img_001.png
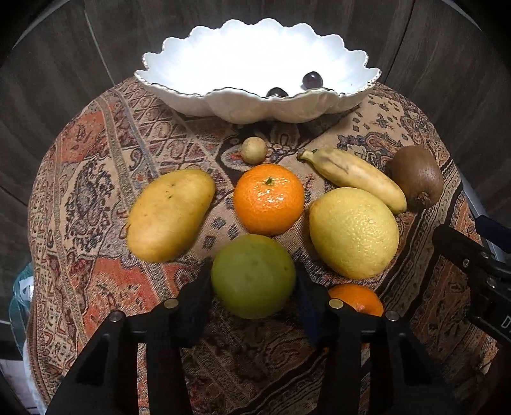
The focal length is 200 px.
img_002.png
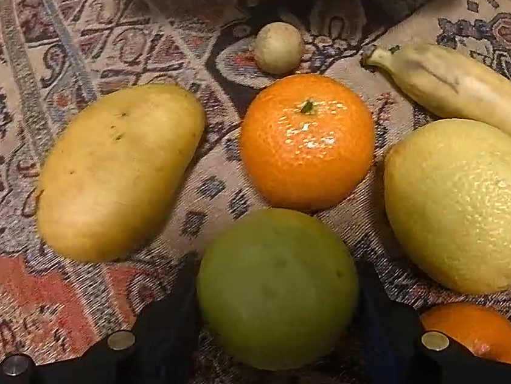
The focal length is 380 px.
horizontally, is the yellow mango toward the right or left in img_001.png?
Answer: left
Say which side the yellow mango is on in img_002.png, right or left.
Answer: left
